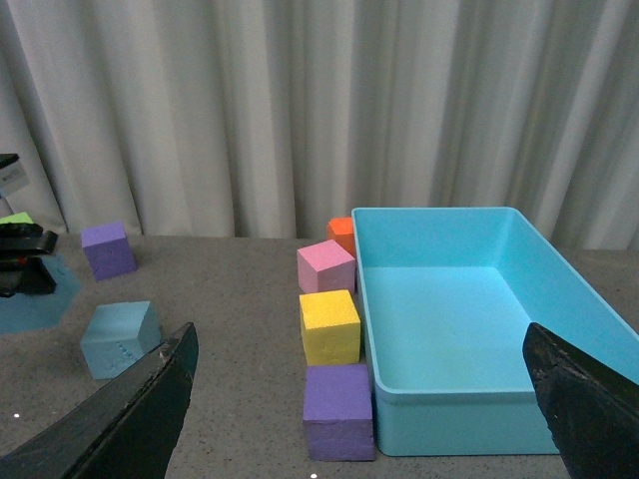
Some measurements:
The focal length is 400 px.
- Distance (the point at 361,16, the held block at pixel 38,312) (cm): 53.6
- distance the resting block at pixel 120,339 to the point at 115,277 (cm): 23.0
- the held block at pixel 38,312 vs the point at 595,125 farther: point at 595,125
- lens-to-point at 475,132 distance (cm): 66.2
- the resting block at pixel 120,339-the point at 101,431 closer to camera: point at 101,431
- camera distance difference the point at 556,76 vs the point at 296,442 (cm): 22.6
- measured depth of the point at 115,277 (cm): 60.6
